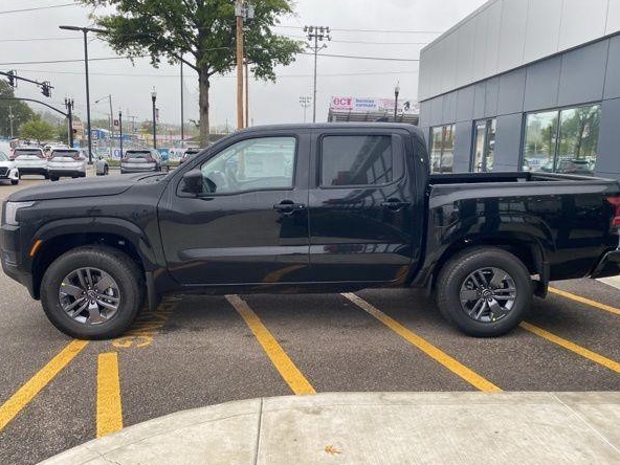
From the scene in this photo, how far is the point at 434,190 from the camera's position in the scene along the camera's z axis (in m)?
4.77

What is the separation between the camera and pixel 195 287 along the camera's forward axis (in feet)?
15.6

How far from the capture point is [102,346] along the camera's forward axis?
4.63 metres

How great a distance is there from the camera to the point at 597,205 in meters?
4.71

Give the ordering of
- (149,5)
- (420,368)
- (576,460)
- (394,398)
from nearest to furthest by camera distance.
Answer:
(576,460) < (394,398) < (420,368) < (149,5)

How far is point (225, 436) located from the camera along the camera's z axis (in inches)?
119

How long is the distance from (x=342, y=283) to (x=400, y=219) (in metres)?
0.80

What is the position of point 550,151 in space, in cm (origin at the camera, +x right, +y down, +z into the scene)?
(542, -183, 1164)

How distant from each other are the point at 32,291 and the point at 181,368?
167cm

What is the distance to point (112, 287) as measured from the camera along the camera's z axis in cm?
467

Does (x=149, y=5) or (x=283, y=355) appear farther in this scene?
(x=149, y=5)

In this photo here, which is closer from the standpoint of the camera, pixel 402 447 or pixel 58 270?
pixel 402 447

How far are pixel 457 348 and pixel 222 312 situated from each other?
8.04 feet

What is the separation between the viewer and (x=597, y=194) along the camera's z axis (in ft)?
15.5

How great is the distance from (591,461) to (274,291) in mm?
2844

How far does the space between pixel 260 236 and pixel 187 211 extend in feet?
2.19

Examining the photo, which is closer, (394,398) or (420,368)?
(394,398)

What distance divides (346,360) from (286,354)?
52cm

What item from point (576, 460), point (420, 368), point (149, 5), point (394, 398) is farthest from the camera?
point (149, 5)

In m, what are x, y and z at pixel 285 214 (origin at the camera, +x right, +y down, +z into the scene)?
(-0.22, -0.16, 4.59)

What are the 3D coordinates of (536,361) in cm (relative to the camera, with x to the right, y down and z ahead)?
(188, 107, 430)

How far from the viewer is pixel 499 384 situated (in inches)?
152

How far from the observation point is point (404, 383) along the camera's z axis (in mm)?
3869
